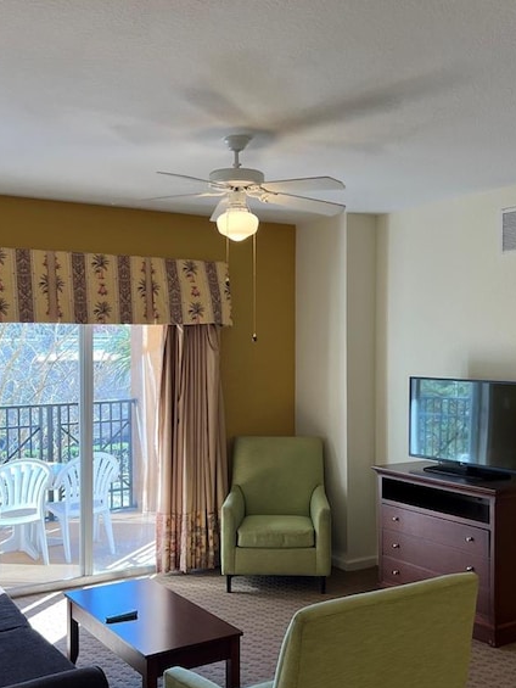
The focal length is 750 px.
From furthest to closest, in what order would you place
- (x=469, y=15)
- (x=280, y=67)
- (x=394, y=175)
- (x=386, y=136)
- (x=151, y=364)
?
1. (x=151, y=364)
2. (x=394, y=175)
3. (x=386, y=136)
4. (x=280, y=67)
5. (x=469, y=15)

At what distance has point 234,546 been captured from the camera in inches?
193

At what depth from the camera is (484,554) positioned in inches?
158

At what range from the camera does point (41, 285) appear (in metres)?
4.77

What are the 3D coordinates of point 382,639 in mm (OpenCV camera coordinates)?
(324, 768, 1918)

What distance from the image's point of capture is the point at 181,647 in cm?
305

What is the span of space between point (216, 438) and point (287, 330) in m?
1.08

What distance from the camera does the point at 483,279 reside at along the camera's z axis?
4.66 meters

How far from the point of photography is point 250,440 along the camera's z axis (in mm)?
5453

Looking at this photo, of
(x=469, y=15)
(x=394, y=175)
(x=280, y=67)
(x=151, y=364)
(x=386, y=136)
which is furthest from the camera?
(x=151, y=364)

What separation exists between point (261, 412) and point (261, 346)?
20.0 inches

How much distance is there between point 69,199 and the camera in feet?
15.9

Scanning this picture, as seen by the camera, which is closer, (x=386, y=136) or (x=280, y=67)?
(x=280, y=67)

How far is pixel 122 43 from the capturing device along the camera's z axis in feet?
7.77

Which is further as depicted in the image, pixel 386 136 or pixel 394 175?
pixel 394 175

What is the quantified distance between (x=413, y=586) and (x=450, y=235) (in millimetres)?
3323

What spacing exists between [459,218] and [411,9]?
9.29 ft

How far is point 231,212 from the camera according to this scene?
3181 mm

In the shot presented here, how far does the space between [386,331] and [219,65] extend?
10.4 feet

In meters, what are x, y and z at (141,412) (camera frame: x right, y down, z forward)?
(-0.83, 0.49, 5.32)

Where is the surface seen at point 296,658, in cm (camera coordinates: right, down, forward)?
(9, 77, 182)

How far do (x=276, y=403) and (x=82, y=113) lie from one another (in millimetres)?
3214

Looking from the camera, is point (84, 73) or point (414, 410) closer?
point (84, 73)
